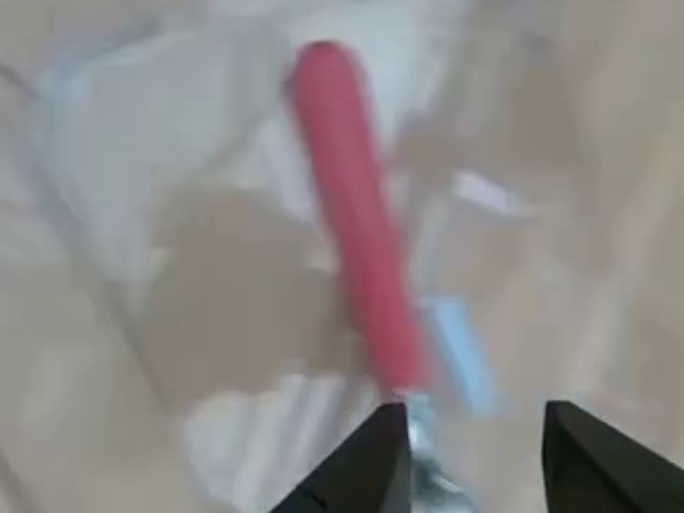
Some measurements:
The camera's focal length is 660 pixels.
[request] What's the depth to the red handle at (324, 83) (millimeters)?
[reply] 178
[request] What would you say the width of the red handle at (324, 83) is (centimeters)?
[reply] 1.8
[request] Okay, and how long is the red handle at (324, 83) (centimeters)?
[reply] 9.9
